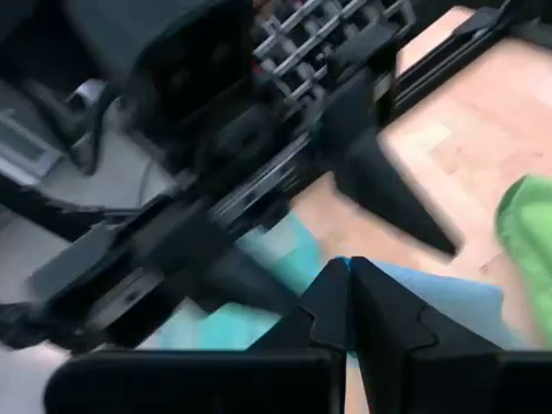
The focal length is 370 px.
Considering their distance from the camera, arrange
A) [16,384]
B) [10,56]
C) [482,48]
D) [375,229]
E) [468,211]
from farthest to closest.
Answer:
[16,384], [482,48], [375,229], [468,211], [10,56]

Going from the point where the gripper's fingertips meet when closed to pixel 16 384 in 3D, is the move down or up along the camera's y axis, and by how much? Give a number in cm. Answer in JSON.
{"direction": "down", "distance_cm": 135.5}

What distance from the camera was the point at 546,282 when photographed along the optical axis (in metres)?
0.276

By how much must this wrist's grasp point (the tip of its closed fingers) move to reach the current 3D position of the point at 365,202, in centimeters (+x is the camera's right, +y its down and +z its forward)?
(1.9, -2.1, 5.4)

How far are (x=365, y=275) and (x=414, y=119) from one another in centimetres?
53.7

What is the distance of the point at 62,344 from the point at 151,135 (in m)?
0.772

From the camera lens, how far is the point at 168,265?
0.135 metres

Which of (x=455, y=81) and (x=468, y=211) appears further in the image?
(x=455, y=81)

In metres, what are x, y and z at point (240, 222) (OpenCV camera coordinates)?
(-0.015, 0.007, 0.171)

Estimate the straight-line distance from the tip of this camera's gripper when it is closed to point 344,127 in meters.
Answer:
0.066

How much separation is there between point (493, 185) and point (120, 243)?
1.340 ft

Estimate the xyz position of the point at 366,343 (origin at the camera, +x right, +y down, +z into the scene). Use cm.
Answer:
(2.0, 3.0, 8.1)

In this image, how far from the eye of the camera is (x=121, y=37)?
0.415 ft

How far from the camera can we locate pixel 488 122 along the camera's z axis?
1.528 ft

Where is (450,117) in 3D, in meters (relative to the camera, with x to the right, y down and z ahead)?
(0.252, -0.129, 0.516)

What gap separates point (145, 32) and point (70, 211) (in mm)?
561

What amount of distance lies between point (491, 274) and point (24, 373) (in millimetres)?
3697

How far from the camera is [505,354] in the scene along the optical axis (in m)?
0.033

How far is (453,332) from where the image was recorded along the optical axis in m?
0.060

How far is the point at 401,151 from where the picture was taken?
54.2 cm

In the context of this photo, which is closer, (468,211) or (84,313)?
(84,313)

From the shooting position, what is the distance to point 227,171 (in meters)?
0.160

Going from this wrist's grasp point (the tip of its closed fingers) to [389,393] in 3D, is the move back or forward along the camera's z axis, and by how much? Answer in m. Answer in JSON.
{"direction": "back", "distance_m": 0.041}

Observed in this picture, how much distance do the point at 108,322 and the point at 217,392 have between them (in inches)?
5.31

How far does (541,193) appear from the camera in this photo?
31.4 cm

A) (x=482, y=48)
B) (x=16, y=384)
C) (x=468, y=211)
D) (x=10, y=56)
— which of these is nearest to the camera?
(x=10, y=56)

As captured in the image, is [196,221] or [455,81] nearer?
[196,221]
